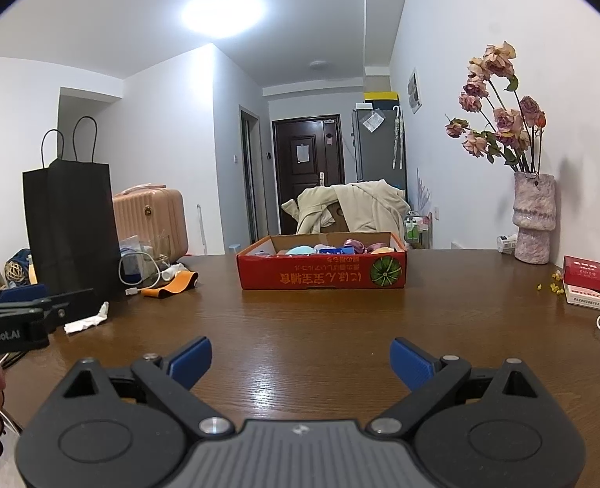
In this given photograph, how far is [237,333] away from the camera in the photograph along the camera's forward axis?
1.303 ft

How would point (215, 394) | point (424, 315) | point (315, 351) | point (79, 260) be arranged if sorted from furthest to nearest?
1. point (79, 260)
2. point (424, 315)
3. point (315, 351)
4. point (215, 394)

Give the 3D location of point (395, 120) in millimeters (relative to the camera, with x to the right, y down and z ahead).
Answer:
(1039, -1386, 2906)

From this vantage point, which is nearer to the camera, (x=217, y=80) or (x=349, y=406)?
(x=349, y=406)

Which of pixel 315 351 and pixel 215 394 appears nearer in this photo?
pixel 215 394

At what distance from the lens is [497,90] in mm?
771

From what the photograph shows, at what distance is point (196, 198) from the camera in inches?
118.70

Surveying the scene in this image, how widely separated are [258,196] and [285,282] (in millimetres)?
3989

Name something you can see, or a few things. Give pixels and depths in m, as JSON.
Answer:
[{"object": "red box", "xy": [322, 276], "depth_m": 0.541}, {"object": "worktop", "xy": [320, 326], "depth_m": 0.404}]

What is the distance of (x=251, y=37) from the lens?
2.68m

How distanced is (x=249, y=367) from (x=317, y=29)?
3.40 metres

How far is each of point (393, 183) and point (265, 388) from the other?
312.8cm

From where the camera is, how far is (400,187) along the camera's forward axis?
3.08 m

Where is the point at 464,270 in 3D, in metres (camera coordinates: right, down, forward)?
(0.379, 0.053, 0.595)

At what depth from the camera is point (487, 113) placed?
91.0cm

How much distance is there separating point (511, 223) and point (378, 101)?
266.6cm

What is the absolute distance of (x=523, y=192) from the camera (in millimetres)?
577

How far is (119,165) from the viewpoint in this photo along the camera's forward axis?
311.1 centimetres
